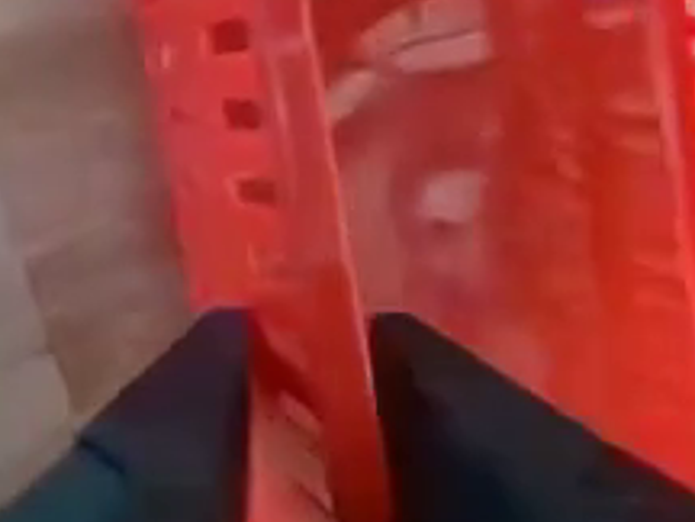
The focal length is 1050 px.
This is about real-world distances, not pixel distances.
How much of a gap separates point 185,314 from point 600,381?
0.075m

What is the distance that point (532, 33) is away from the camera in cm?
16.4

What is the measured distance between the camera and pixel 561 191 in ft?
0.559

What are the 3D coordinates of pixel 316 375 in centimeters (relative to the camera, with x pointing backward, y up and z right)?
(-8.6, -0.9, -0.3)

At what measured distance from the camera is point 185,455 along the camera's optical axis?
0.072 meters

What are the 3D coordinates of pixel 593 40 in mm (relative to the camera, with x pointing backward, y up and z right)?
(-172, 36, 39)

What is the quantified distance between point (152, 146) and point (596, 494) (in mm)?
80

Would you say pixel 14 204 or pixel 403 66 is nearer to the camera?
pixel 14 204

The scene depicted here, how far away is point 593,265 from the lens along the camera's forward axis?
0.577 ft

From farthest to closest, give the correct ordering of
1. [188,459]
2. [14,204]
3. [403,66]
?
[403,66] > [14,204] > [188,459]

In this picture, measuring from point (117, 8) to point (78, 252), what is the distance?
3.1 centimetres

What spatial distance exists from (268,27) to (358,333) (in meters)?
0.026

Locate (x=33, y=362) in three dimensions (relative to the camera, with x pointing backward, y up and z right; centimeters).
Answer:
(-12.5, -1.2, -3.8)

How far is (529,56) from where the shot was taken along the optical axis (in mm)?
164

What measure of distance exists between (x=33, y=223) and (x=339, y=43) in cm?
5.0

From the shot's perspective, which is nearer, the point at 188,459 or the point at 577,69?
the point at 188,459

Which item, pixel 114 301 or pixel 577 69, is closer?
pixel 114 301

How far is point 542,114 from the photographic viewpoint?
167 millimetres

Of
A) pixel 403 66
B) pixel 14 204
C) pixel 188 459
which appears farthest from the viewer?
pixel 403 66

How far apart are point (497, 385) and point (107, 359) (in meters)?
0.060

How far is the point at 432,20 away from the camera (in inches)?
6.03

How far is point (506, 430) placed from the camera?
0.080 m

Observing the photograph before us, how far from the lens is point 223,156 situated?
0.334 ft
